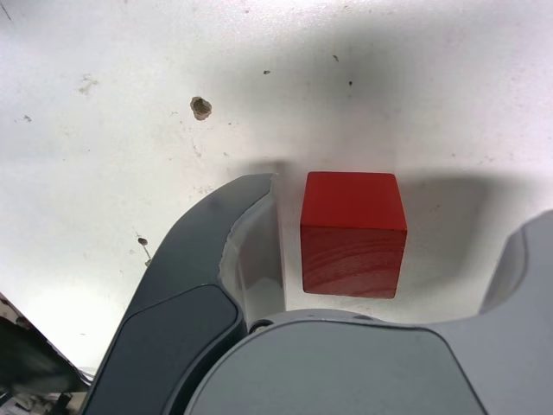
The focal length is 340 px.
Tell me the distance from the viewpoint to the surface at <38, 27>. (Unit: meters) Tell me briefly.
From the lens, the surface at <38, 27> is about 0.138 m away.
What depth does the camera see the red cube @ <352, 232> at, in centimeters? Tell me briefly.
The depth of the red cube @ <352, 232> is 12.1 cm.
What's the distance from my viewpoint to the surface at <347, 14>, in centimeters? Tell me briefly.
The distance from the camera to the surface at <347, 14> is 11.8 cm.
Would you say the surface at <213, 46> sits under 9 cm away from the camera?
no
